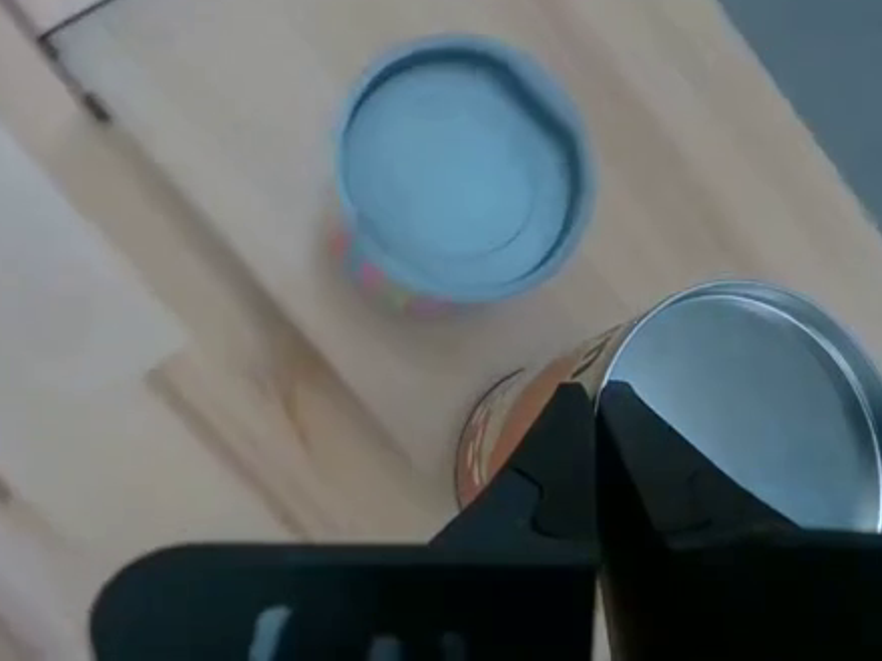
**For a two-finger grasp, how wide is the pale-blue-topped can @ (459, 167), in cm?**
I'd put it at 6.1 centimeters.

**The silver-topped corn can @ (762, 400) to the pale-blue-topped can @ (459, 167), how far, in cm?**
I'd say 8.4 centimeters.

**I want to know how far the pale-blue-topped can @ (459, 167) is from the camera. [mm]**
Around 154 millimeters.

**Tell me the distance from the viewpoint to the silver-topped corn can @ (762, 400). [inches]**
I'd estimate 4.9 inches.

